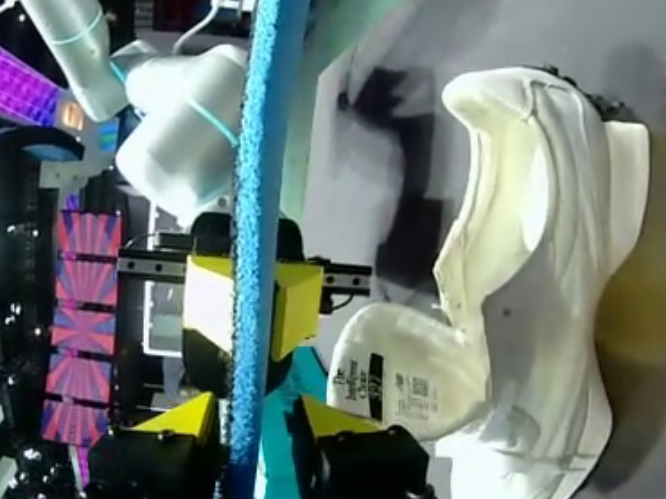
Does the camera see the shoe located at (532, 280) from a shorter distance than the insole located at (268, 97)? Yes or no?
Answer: no
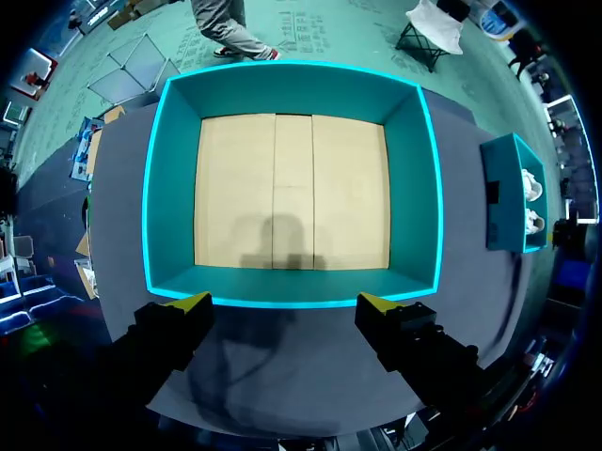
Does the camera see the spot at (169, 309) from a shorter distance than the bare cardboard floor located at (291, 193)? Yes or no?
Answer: yes
